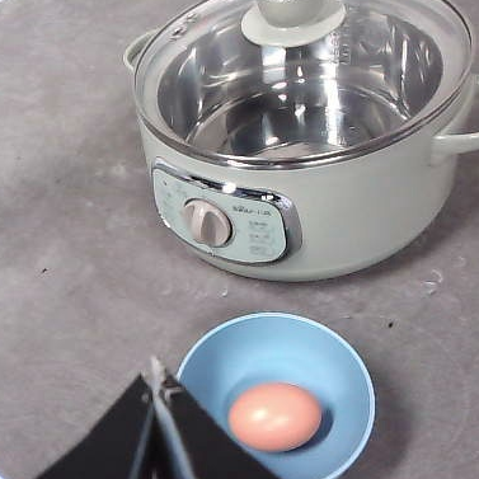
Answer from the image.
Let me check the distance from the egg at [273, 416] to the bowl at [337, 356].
~5.7 centimeters
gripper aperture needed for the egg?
~6.0 centimeters
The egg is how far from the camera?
~36.1 centimeters
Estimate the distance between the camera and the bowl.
~37.0 centimeters
